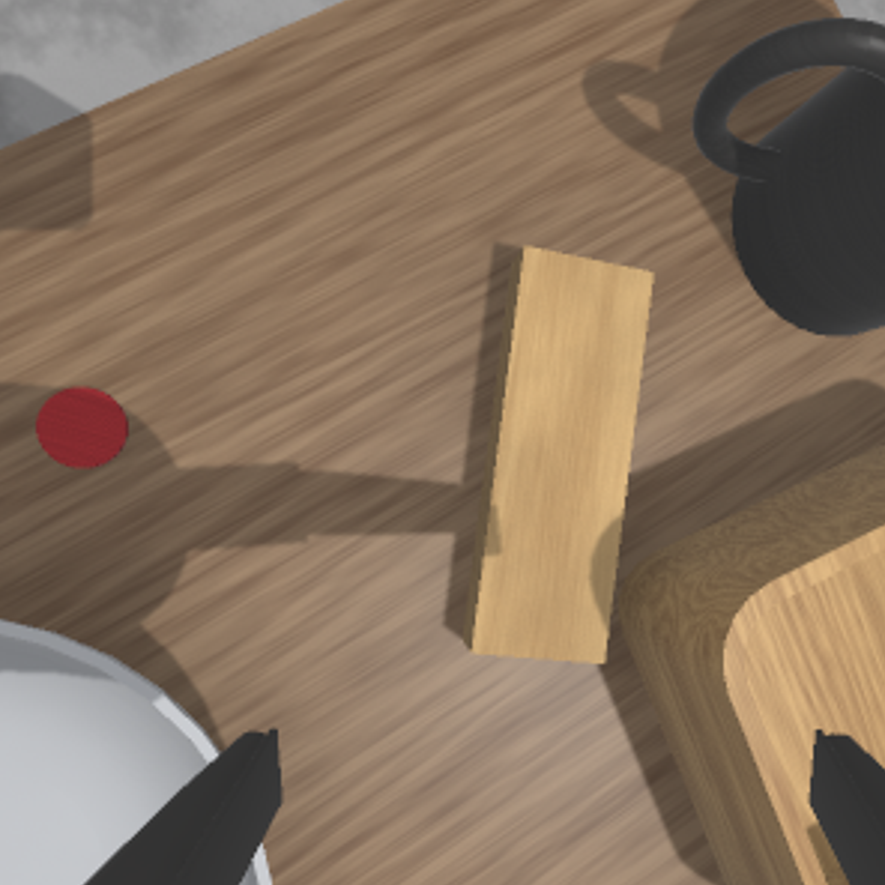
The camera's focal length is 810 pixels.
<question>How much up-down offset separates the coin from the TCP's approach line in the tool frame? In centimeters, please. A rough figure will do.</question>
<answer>4 cm up</answer>
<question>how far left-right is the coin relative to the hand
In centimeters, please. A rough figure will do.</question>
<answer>13 cm left</answer>
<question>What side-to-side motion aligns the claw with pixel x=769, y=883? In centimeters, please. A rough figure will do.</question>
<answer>6 cm right</answer>
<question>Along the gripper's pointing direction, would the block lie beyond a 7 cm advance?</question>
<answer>yes</answer>
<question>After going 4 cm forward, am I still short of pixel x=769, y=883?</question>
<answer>yes</answer>
